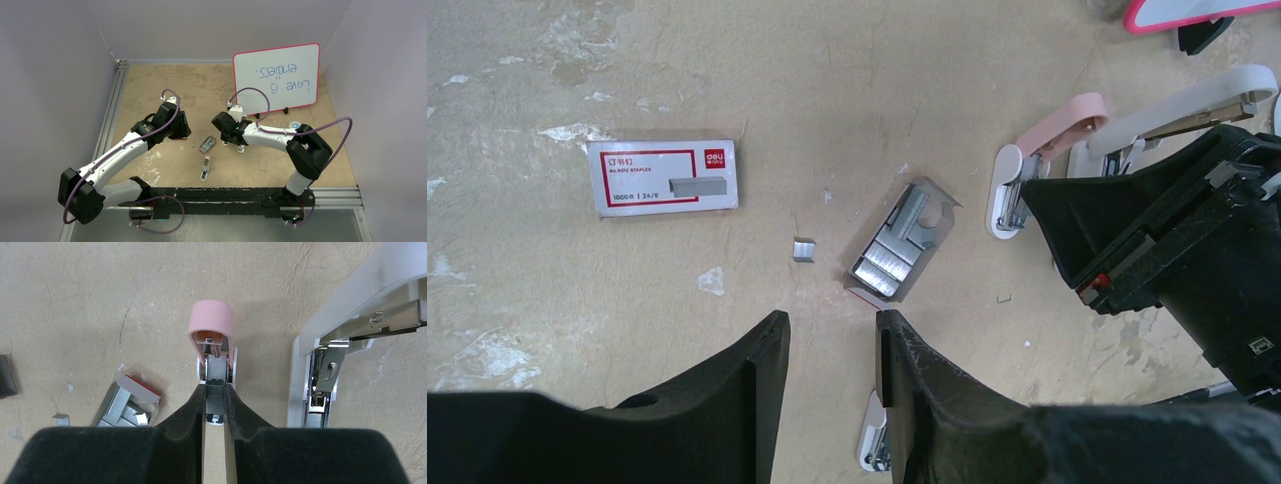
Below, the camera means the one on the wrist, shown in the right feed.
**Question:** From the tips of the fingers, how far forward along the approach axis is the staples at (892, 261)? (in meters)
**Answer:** 0.104 meters

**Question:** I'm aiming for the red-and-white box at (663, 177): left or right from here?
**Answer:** Left

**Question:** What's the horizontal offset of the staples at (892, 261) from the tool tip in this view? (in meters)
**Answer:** Right 0.029 meters

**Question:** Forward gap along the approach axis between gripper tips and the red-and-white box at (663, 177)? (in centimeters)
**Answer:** 9.1 centimeters

